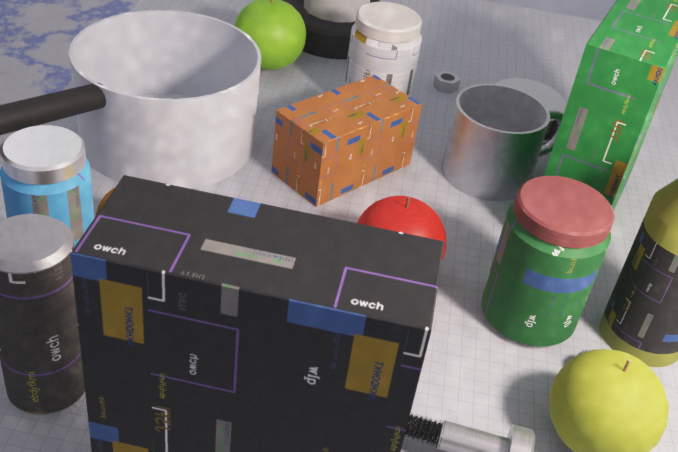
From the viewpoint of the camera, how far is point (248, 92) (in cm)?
76.7

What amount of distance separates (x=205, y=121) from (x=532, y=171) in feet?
1.024

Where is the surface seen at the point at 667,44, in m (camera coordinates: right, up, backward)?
(0.253, 0.140, -0.663)

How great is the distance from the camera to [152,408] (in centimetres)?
42.9

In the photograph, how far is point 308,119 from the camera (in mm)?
764

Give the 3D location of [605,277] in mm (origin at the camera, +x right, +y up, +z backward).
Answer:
(232, -45, -750)

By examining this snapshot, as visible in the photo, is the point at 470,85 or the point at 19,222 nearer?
the point at 19,222

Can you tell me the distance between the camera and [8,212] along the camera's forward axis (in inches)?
23.76

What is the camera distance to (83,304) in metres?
0.393

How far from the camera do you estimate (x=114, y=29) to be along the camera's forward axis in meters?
0.827

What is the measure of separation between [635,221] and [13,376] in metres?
0.569

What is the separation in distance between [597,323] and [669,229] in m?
0.128

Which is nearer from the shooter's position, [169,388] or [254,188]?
[169,388]

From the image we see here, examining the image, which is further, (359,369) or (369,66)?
(369,66)

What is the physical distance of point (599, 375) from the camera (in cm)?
56.3

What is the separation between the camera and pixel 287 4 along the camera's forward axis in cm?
94.0

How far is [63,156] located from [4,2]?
2352mm
